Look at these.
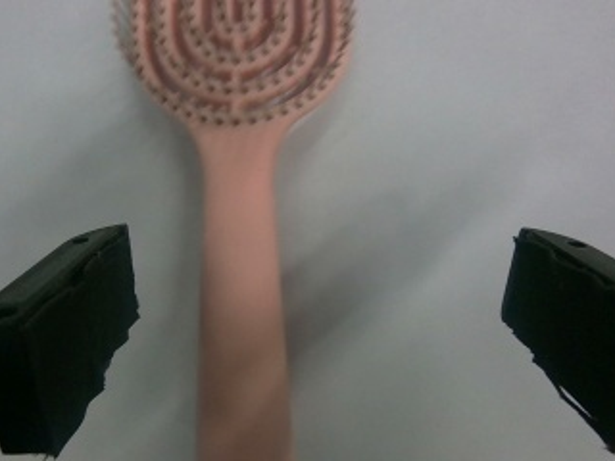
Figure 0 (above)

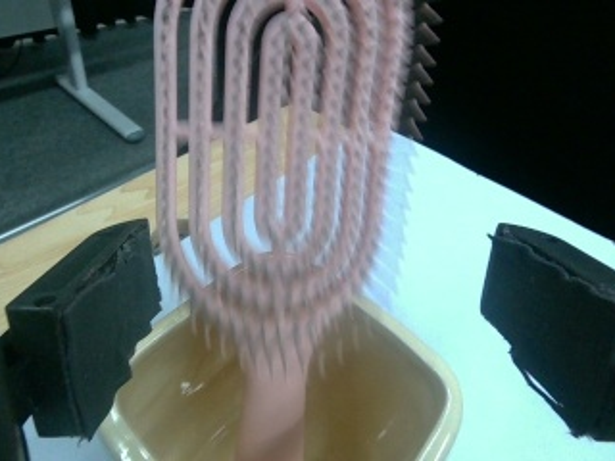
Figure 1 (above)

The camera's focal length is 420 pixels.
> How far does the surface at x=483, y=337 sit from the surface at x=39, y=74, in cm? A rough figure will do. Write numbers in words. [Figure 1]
One hundred ninety-nine centimetres.
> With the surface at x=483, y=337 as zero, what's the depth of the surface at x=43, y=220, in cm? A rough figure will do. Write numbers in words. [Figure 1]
Eighty-five centimetres.
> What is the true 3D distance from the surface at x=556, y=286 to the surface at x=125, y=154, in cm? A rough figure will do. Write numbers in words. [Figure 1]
One hundred fifty centimetres.
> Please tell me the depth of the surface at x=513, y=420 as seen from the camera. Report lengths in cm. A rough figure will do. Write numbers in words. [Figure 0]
Fifteen centimetres.
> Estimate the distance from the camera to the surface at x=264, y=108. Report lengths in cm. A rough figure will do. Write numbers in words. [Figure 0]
Twelve centimetres.
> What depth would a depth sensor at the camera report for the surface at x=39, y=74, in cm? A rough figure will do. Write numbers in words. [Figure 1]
One hundred sixty-six centimetres.
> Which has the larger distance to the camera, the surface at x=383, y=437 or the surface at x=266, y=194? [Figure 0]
The surface at x=383, y=437.
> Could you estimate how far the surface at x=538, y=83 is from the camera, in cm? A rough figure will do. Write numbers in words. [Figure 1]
Fifty-one centimetres.
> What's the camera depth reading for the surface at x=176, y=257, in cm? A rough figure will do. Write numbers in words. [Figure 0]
Fourteen centimetres.
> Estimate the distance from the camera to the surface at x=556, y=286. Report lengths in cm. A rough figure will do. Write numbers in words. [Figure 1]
Eight centimetres.
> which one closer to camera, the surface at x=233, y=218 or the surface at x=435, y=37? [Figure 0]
The surface at x=233, y=218.
